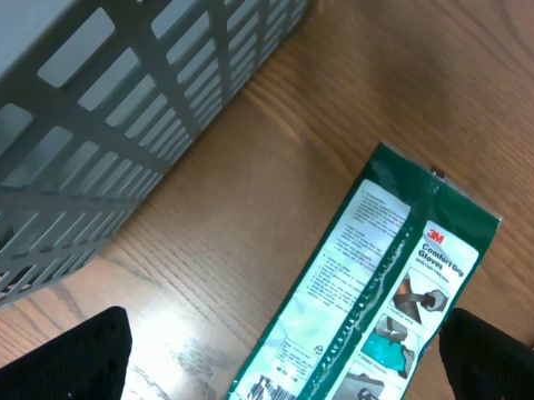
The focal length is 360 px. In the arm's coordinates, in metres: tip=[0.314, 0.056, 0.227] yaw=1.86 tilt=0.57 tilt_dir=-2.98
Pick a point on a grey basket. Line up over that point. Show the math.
Grey basket: pixel (49, 157)
Where the gripper would land: (260, 266)
Error right in the image ≈ -0.080 m
Error up in the image ≈ 0.052 m
Image right, in the arm's axes = (cos(yaw), sin(yaw)) = (cos(1.86), sin(1.86)) = (-0.285, 0.958)
Image up, in the arm's axes = (-sin(yaw), cos(yaw)) = (-0.958, -0.285)
Move = error right × image right + error up × image up = -0.080 × (-0.285, 0.958) + 0.052 × (-0.958, -0.285) = (-0.027, -0.091) m
Goal = tip + move = (0.314, 0.056) + (-0.027, -0.091) = (0.287, -0.035) m
Length of the move = √((-0.027)² + (-0.091)²) = 0.095 m
Lined up already (within 0.02 m)? 0.095 ≥ 0.02, so no
